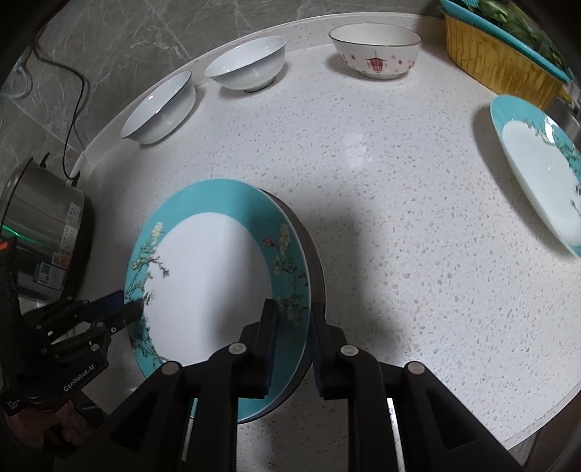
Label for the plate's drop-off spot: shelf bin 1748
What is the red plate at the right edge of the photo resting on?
That plate isn't red but white with a teal rim, and it rests on a speckled pale countertop.
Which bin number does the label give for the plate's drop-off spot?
Bin 1748
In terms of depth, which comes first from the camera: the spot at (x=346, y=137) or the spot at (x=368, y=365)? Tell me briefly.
The spot at (x=368, y=365), by the look of it.
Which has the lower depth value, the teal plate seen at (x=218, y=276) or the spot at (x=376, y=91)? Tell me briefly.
The teal plate seen at (x=218, y=276), it seems.
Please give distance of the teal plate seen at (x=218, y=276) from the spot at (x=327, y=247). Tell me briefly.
They're about 87 mm apart.
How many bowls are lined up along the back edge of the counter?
Three bowls
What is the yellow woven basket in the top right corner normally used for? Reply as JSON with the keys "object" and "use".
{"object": "yellow woven basket", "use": "holding or storing items"}
